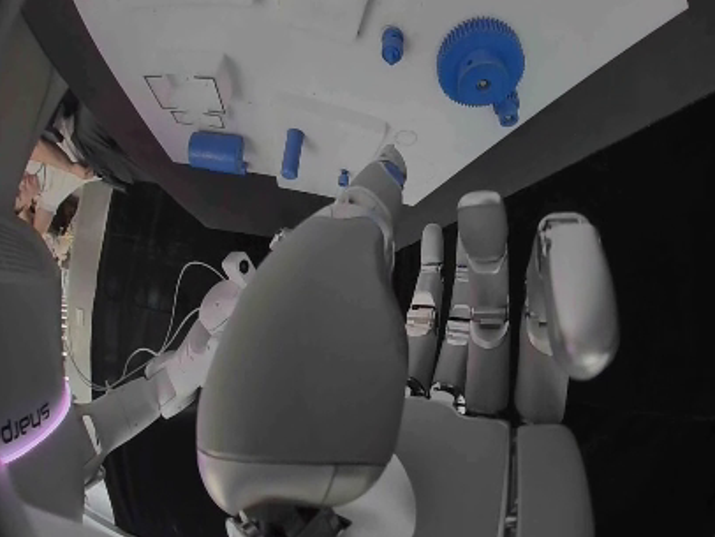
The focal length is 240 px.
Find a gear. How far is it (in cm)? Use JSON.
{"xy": [476, 60], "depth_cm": 12.1}
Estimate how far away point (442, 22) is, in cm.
11.6
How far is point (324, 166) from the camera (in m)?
0.254
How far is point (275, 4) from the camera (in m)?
0.104
